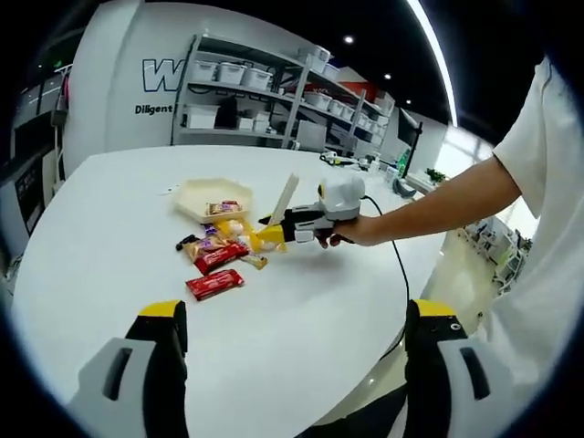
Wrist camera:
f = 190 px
Compute the depth of the red bar near [214, 284] in camera coordinates.
A: 25.4 cm
B: 15.1 cm
C: 9.0 cm
A
Which is farther from the spot the photo was taken from, the white round table near [301, 319] or the point at [334, 114]?
A: the white round table near [301, 319]
B: the point at [334, 114]
B
Estimate the extra distance from the camera to the point at [287, 98] compared with the container near [193, 194].
A: 309.2 cm
B: 534.1 cm
C: 178.9 cm
C
please estimate depth for the point at [189, 244]
A: 14.6 cm
B: 30.1 cm
C: 7.1 cm
B
Tell me which of the point at [286, 227] and the point at [367, 93] is more distant from the lens.
A: the point at [367, 93]
B: the point at [286, 227]
A
What's the depth to the point at [427, 281]?
A: 22.5 cm
B: 12.6 cm
C: 40.2 cm
C
